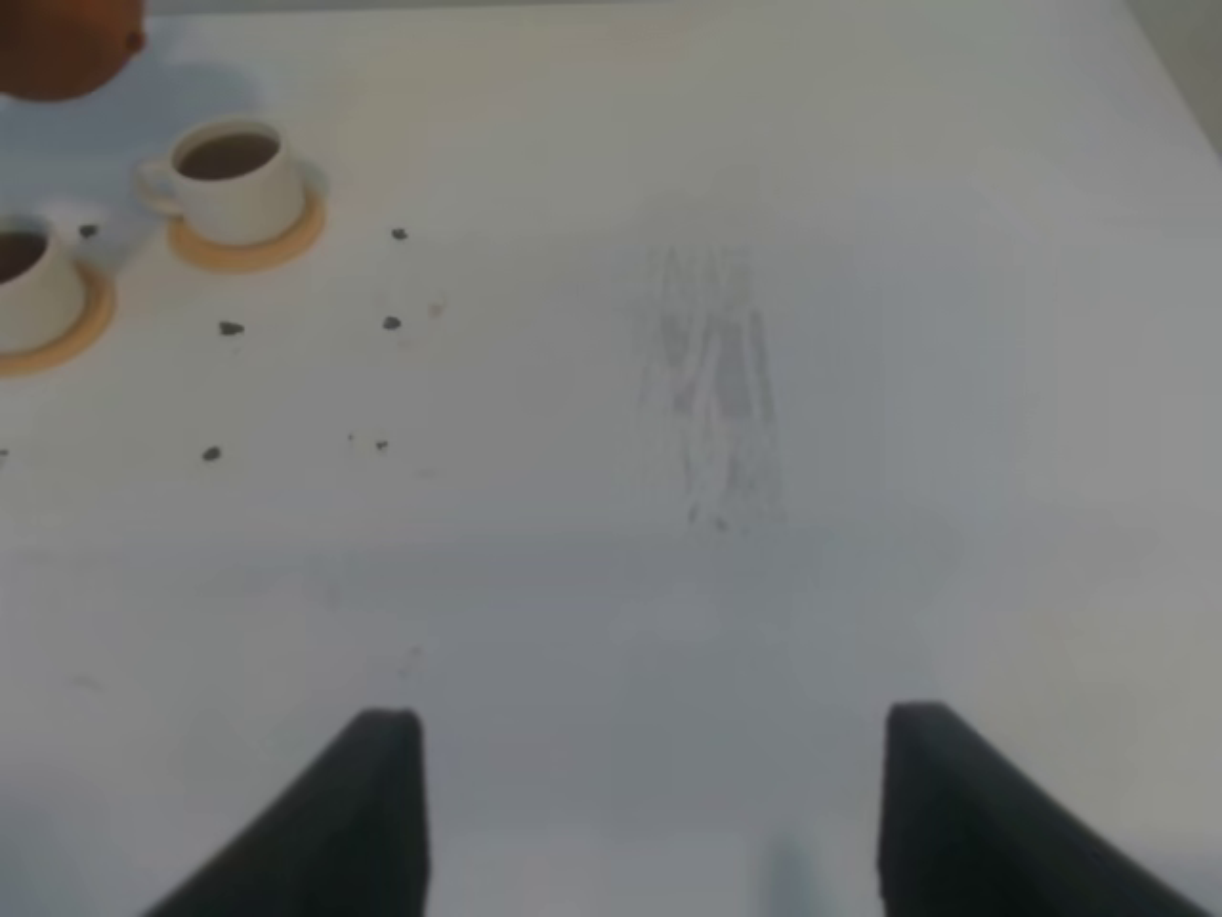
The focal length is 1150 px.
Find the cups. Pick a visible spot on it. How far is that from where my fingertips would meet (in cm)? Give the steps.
Where the fingertips would meet: at (652, 761), depth: about 12.0 cm
Cups: at (230, 172), depth: about 54.3 cm
Forward = object depth - fingertip depth = 54.3 - 12.0 = 42.3 cm
Right of the fingertips: about -18.1 cm
Down from the fingertips: about -16.8 cm
Total distance = sqrt(forward^2 + right^2 + down^2) = sqrt(42.3^2 + (-18.1)^2 + (-16.8)^2) = 49.0 cm
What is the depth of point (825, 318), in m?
0.51
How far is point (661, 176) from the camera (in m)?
0.58
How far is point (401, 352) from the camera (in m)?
0.51
